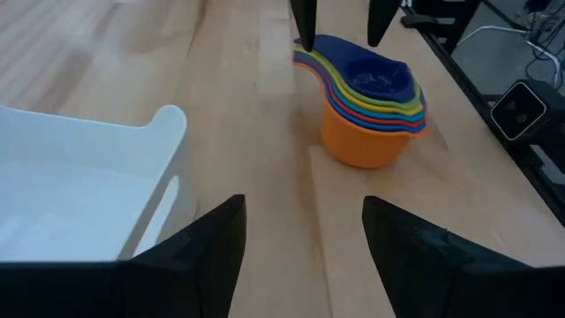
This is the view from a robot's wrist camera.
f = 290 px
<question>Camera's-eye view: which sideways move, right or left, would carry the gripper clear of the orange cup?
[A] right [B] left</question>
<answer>B</answer>
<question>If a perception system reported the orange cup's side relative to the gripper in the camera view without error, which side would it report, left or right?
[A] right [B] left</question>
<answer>A</answer>
